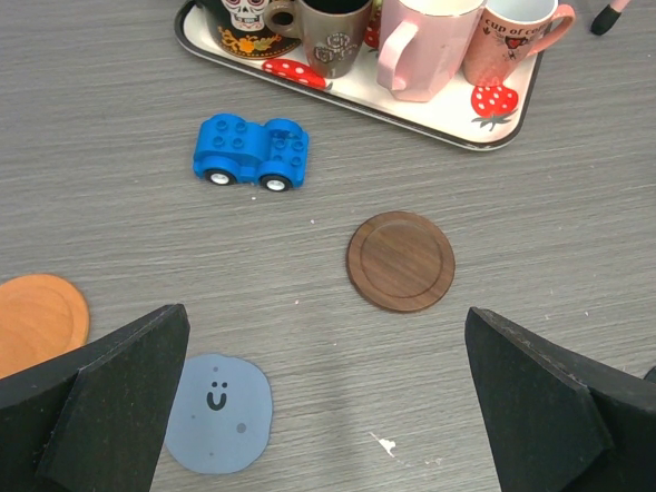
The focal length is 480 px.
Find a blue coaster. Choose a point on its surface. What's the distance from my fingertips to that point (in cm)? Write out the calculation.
Where the fingertips would meet: pixel (323, 316), depth ≈ 14.9 cm
Blue coaster: pixel (221, 412), depth ≈ 35.1 cm
Ahead = object depth − fingertip depth = 35.1 − 14.9 = 20.2 cm
Right of the fingertips ≈ -8.0 cm
Down from the fingertips ≈ 9.5 cm
Distance = √(ahead² + right² + down²) = √(20.2² + (-8.0)² + 9.5²) = 23.7 cm
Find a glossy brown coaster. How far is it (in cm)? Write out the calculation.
Pixel: (401, 258)
Edge pixels: (346, 262), (453, 262)
Apparent size = 453 − 346 = 107 px
Physical size ≈ 8.9 cm
Depth = focal length × physical size ÷ apparent size = 480 × 8.9 ÷ 107 = 39.9 cm
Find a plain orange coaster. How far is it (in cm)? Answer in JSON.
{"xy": [27, 325], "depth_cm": 36.4}
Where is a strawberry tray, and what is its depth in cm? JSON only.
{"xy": [457, 119], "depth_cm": 45.8}
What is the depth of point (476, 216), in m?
0.423
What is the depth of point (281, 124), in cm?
41.6
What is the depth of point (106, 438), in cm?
9.6
